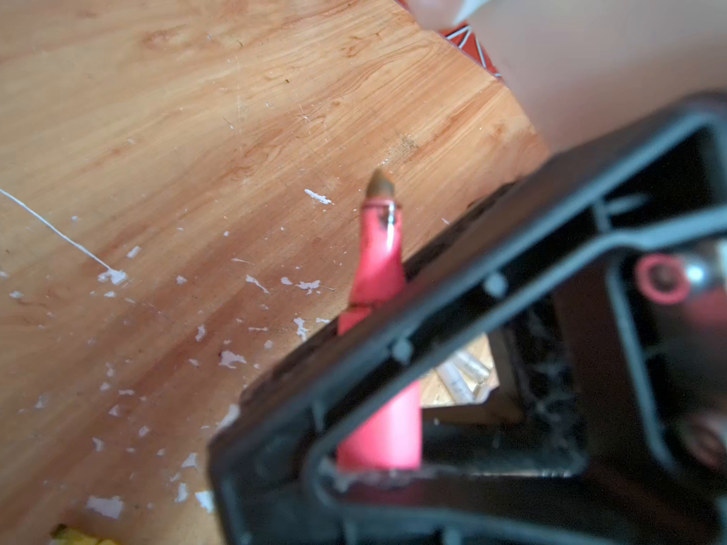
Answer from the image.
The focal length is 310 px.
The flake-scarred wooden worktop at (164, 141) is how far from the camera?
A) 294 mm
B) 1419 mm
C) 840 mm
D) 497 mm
A) 294 mm
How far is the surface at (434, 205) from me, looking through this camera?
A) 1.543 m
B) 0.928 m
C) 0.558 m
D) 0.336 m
D) 0.336 m
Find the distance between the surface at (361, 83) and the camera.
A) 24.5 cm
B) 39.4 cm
B) 39.4 cm
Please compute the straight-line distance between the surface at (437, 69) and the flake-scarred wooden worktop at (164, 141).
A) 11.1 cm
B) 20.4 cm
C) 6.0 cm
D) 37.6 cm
D) 37.6 cm
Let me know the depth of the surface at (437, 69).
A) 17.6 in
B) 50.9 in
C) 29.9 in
A) 17.6 in
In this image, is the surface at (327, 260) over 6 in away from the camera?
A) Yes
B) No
A) Yes
